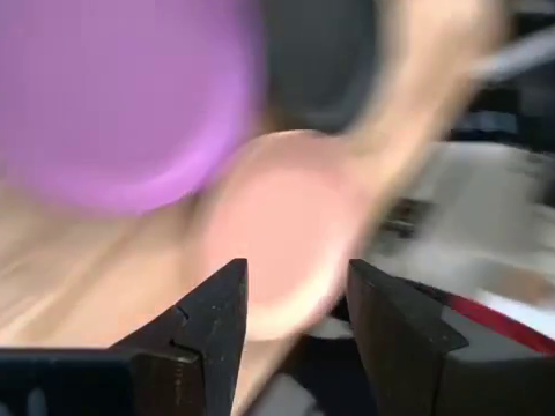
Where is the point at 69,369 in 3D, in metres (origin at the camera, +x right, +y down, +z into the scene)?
(-0.019, 0.015, 0.033)

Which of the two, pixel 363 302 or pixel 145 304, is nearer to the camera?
pixel 363 302

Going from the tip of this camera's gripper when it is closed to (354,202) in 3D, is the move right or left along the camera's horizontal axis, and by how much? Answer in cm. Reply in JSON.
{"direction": "right", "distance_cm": 8.5}

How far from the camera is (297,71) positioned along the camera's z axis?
0.352 meters

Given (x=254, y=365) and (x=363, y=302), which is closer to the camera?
(x=363, y=302)

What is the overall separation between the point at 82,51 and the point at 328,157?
0.255 meters

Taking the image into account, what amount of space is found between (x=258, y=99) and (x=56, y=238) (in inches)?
7.73

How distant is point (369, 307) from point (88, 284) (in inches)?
9.35

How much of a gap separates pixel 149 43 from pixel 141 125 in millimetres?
57

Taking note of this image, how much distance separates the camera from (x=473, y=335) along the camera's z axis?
2.51 inches

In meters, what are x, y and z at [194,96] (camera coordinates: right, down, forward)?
(-0.065, -0.087, 0.292)

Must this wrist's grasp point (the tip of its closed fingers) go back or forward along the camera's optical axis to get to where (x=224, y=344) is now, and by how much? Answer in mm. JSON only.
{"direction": "back", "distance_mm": 39}

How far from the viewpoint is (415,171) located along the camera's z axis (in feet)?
1.778

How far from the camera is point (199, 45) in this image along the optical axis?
286mm

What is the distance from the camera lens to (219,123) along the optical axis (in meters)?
0.306

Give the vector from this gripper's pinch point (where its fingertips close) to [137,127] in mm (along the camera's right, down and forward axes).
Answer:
(-108, -77, 156)

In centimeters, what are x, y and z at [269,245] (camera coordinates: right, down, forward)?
(-0.8, 3.7, 37.3)

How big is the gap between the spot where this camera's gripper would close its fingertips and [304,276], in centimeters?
29.8

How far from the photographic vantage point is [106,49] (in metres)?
0.242

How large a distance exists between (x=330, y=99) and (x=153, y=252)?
0.229 meters

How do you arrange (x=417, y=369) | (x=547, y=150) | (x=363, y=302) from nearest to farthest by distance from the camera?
1. (x=417, y=369)
2. (x=363, y=302)
3. (x=547, y=150)

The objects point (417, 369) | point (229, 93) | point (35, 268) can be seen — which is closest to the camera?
point (417, 369)

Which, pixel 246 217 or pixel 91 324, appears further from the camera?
pixel 246 217

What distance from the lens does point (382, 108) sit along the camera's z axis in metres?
0.459

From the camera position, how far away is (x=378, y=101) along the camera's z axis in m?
0.451

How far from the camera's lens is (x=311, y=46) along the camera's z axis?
36.2cm
